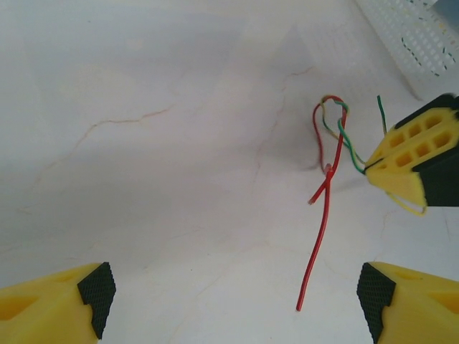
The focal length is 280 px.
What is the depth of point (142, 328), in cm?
19.4
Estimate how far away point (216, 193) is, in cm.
25.9
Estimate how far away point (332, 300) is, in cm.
25.5
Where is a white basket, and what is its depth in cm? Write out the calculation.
Position in the image: (423, 46)
Edges: (392, 55), (443, 23)
Span in the image = √((443 − 392)² + (55 − 23)²) = 60 px
True span ≈ 8.9 cm
Depth = focal length × true span / span in the image = 280 × 8.9 / 60 = 41.5 cm
